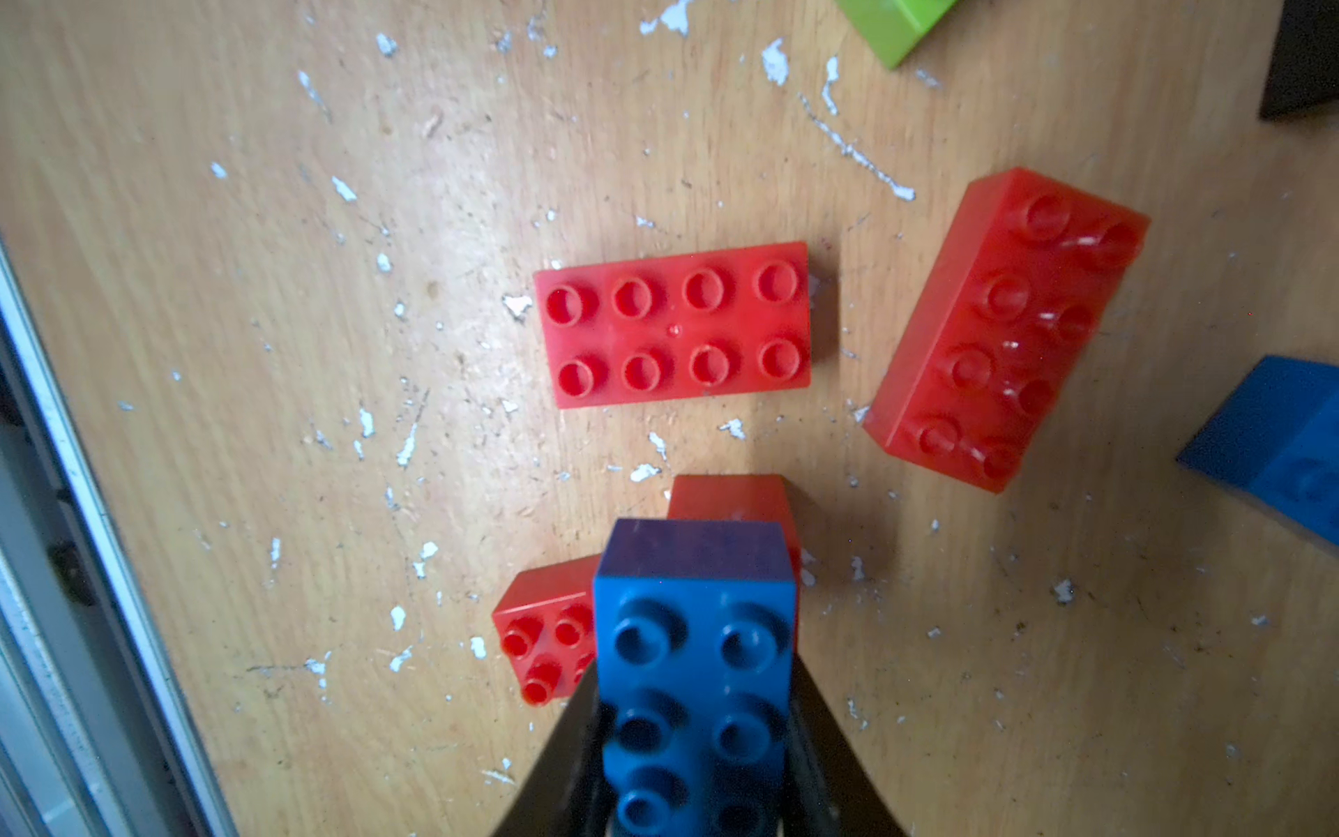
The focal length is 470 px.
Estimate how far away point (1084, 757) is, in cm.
15.7
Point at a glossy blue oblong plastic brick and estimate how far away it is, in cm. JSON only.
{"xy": [694, 582], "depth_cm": 7.2}
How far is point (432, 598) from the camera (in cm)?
15.9
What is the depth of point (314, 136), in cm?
12.3
